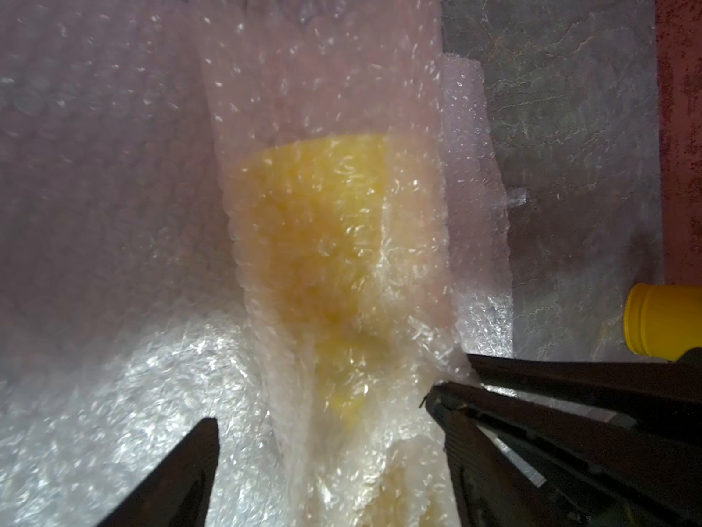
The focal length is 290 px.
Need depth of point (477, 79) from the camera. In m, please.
0.265 m
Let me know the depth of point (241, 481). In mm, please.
171 mm
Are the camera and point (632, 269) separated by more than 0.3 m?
yes
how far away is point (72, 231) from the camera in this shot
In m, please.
0.127 m
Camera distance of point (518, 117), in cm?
29.6 cm
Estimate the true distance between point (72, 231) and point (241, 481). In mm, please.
154 mm
